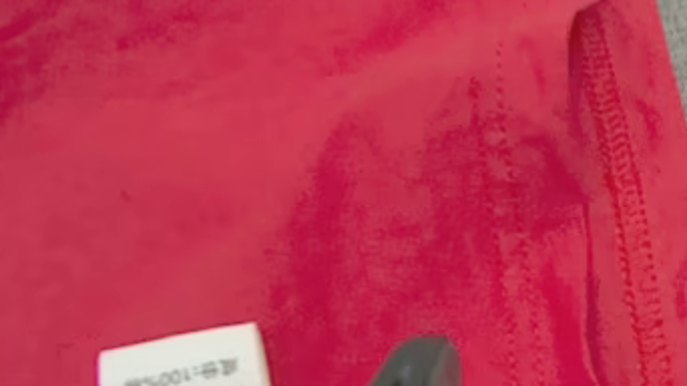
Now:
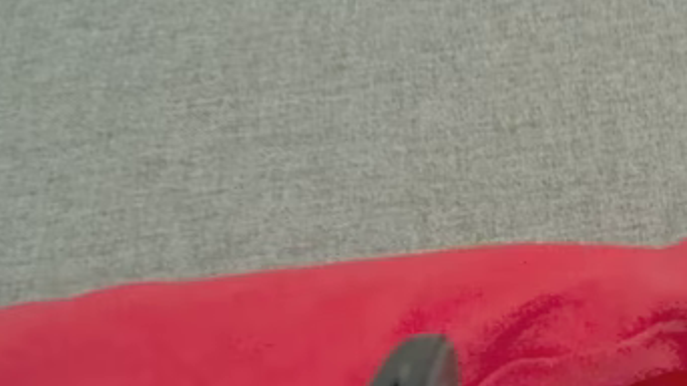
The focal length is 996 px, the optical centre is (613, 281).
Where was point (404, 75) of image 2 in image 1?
out of view
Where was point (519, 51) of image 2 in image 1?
out of view
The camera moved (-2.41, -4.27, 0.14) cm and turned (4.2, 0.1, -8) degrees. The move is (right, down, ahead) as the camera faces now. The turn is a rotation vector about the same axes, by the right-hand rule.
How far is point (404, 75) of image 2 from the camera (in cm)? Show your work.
Same point in image 1: out of view, so can't triangulate
Depth by eye ≈ 24.6 cm
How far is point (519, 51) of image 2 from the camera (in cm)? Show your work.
Same point in image 1: out of view, so can't triangulate
Depth by eye ≈ 24.9 cm
